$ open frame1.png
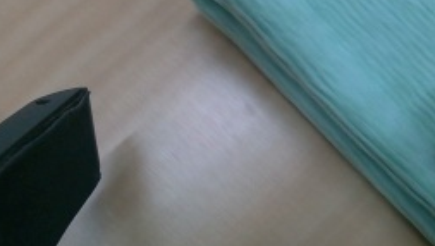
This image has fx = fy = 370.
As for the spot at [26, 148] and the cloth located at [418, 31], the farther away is the cloth located at [418, 31].
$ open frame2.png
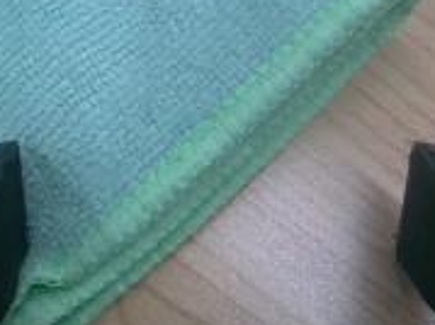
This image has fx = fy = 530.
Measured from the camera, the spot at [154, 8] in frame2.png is 9.4 centimeters away.
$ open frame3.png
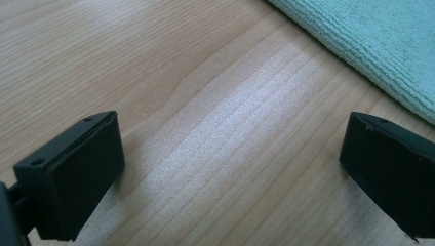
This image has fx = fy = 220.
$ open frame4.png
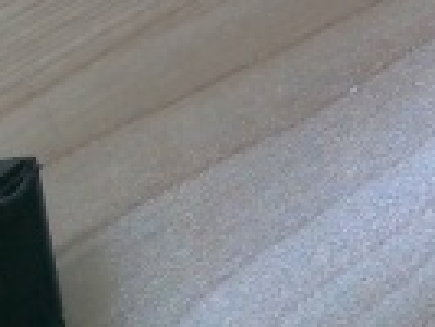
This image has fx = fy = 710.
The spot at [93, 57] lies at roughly 12.0 centimeters from the camera.
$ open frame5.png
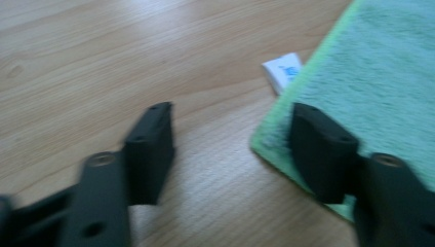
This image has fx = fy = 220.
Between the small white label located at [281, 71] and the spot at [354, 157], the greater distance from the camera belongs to the small white label located at [281, 71].
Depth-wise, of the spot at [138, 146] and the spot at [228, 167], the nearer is the spot at [138, 146].
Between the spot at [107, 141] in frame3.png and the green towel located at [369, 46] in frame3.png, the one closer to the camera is the spot at [107, 141] in frame3.png.
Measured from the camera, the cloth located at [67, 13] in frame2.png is 9.5 centimeters away.
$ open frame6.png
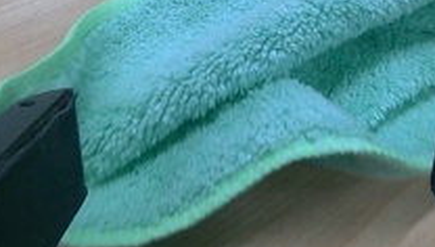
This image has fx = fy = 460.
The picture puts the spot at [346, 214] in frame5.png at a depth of 9.4 centimeters.
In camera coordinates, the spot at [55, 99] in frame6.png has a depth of 9.4 centimeters.
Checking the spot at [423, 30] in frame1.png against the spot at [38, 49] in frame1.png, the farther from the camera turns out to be the spot at [38, 49] in frame1.png.
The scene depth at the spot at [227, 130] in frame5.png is 11.3 centimeters.
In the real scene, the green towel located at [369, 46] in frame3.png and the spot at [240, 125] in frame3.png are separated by 7.9 centimeters, point to point.
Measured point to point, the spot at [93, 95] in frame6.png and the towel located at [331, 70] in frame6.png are 8.4 centimeters apart.
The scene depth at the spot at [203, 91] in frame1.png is 11.6 centimeters.
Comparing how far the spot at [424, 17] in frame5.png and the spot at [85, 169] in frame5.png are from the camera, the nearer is the spot at [85, 169] in frame5.png.
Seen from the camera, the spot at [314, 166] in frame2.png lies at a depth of 11.3 centimeters.
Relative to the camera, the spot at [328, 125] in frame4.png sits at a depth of 10.7 centimeters.
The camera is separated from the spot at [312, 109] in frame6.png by 12.6 centimeters.
